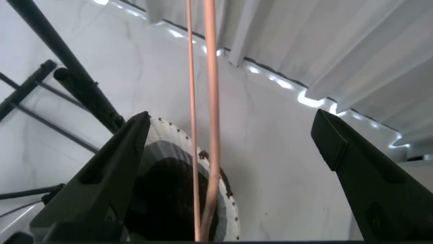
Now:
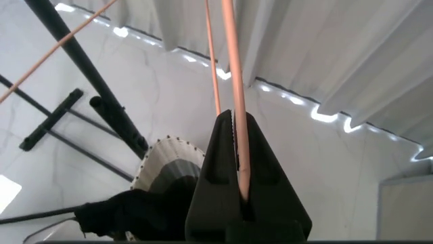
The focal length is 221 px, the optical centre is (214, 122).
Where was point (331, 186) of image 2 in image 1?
[312, 170]
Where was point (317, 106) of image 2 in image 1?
[305, 90]
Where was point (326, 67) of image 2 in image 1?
[317, 50]
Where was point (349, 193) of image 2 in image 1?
[329, 177]
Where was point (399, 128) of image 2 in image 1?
[381, 116]
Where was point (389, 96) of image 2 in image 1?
[376, 83]
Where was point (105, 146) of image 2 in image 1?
[81, 124]
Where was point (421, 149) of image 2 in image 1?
[399, 136]
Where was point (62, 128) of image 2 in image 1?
[33, 103]
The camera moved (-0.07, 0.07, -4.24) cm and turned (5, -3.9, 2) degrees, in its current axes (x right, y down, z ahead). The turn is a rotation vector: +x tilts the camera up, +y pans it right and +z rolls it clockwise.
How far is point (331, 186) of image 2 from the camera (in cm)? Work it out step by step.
Match in image 1: (312, 170)
Lens distortion: small
Corrected for the turn = (312, 170) rotated by (-5, 3.9, -2) degrees = (335, 189)
Shift in x = 335 - 331 = 4 px, too small to triangulate
Estimated depth: about 112.5 cm
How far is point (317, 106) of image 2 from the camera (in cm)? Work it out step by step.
Match in image 1: (305, 90)
Lens distortion: small
Corrected for the turn = (305, 90) rotated by (-5, 3.9, -2) degrees = (321, 105)
Shift in x = 321 - 317 = 4 px, too small to triangulate
Estimated depth: about 130.0 cm
